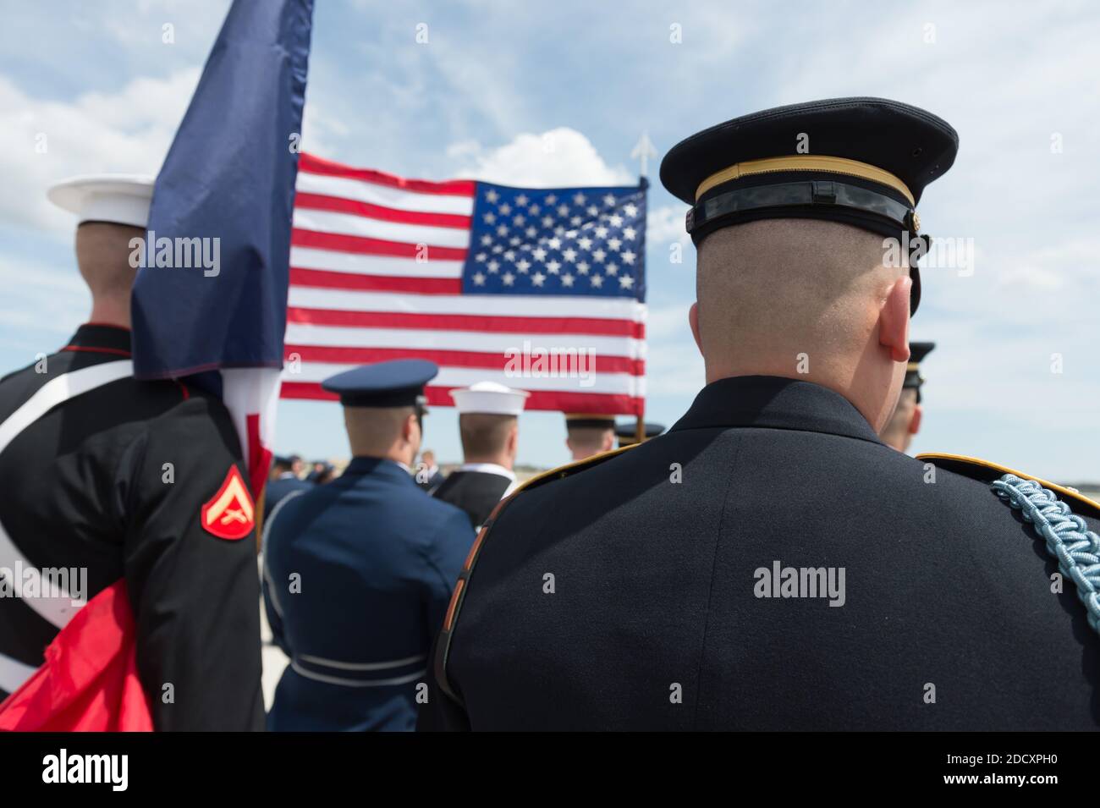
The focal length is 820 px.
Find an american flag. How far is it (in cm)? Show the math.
Location: (470, 286)
Edges: (292, 263), (645, 309)
Apparent size = sqrt((645 - 292)^2 + (309 - 263)^2) = 356 px
Real size ≈ 140.0 cm
Distance = focal length * real size / apparent size = 820 * 140.0 / 356 = 322.5 cm
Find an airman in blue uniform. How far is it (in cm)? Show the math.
Location: (362, 568)
Edges: (336, 729), (395, 363)
Apparent size = sqrt((395 - 336)^2 + (729 - 363)^2) = 371 px
Real size ≈ 82.8 cm
Distance = focal length * real size / apparent size = 820 * 82.8 / 371 = 183.0 cm
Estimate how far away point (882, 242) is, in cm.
85.9
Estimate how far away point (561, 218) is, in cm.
328.4
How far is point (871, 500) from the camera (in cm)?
76.4
